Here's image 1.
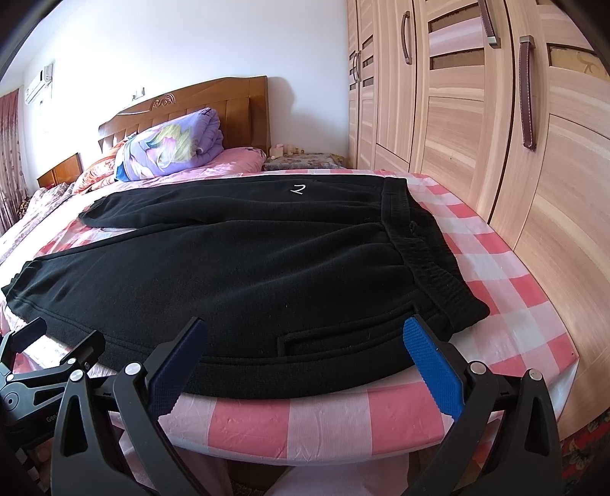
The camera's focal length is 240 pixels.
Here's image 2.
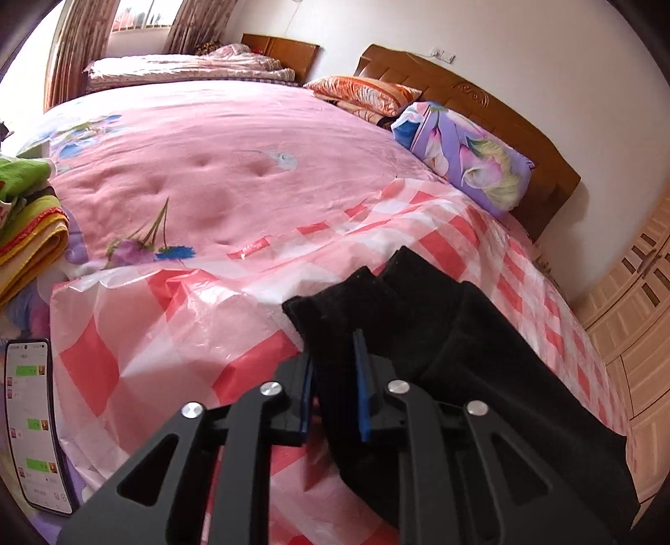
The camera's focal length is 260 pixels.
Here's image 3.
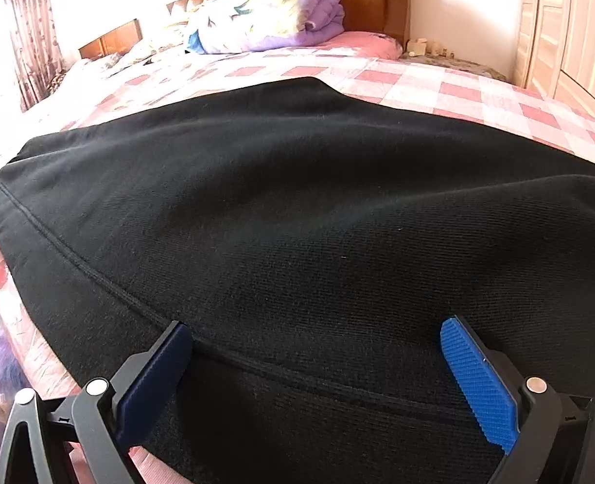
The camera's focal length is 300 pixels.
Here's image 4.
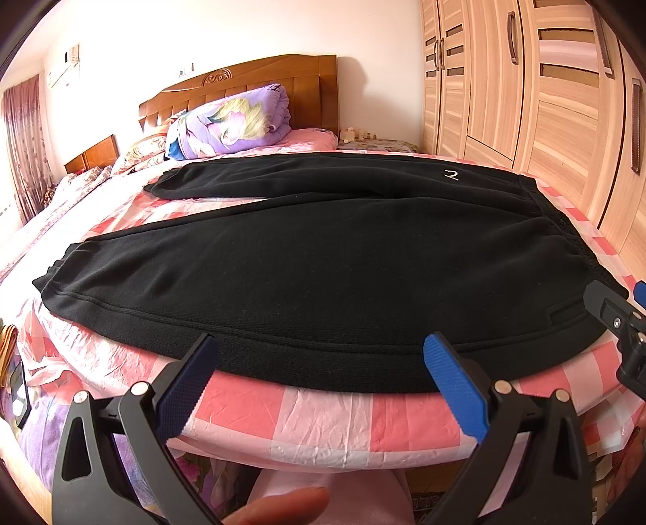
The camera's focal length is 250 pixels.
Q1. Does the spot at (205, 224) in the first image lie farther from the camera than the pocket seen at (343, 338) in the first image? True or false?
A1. true

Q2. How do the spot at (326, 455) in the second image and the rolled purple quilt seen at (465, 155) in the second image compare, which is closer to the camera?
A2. spot at (326, 455) in the second image

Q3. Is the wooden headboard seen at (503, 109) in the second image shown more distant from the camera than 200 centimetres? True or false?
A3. false

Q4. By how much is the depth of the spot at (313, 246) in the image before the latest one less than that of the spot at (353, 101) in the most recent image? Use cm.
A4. 132.5

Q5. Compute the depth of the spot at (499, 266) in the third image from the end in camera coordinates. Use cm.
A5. 32.4

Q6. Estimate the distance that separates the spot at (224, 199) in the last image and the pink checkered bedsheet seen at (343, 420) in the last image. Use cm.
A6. 36.1

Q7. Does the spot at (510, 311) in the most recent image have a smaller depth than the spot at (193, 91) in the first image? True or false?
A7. true

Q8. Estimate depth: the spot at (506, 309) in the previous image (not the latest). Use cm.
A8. 10.1

